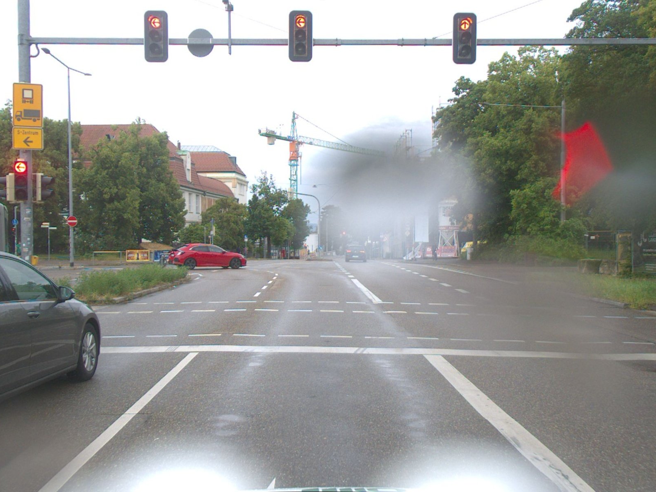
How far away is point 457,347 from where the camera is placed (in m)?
9.64

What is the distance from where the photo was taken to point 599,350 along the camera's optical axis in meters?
9.91

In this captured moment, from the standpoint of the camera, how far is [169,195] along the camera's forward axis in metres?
66.5

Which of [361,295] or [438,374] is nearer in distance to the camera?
[438,374]

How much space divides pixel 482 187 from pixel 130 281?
35.9 meters

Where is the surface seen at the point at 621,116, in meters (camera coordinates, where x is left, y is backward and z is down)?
(-9.53, -21.60, -4.01)

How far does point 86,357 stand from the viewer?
7.13 meters

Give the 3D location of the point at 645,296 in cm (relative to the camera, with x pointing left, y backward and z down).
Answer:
(-812, -1704, 123)

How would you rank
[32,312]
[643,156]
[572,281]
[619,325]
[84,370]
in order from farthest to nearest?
[643,156]
[572,281]
[619,325]
[84,370]
[32,312]

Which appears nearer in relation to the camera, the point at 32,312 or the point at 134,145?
the point at 32,312

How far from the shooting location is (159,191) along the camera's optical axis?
64.6 m

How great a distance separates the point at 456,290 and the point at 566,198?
2348 cm

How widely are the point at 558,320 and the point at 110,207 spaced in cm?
4883

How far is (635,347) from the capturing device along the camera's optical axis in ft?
32.9

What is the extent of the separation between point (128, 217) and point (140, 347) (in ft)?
161

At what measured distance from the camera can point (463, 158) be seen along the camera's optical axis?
155 ft

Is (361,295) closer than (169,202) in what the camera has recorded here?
Yes

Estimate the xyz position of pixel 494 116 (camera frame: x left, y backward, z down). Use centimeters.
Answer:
(-1202, -4782, -893)

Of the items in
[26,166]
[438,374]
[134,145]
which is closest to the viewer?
[438,374]

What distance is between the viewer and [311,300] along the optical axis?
55.4ft

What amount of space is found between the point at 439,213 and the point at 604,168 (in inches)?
2197

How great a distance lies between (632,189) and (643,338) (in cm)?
1487

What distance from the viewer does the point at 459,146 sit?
5395 centimetres
